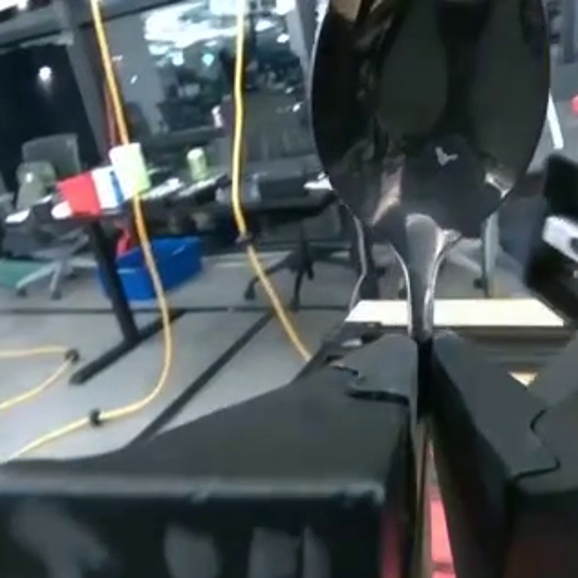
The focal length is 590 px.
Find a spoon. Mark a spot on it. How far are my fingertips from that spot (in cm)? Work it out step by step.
Where the fingertips would meet: at (418, 365), depth ~ 11.0 cm
Spoon: at (428, 79), depth ~ 11.5 cm
Ahead = object depth - fingertip depth = 11.5 - 11.0 = 0.5 cm
Right of the fingertips ~ 0.3 cm
Down from the fingertips ~ -5.4 cm
Total distance = sqrt(ahead**2 + right**2 + down**2) = sqrt(0.5**2 + 0.3**2 + (-5.4)**2) = 5.4 cm
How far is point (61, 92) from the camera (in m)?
3.947
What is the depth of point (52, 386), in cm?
266.9
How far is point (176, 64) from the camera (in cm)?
377.9
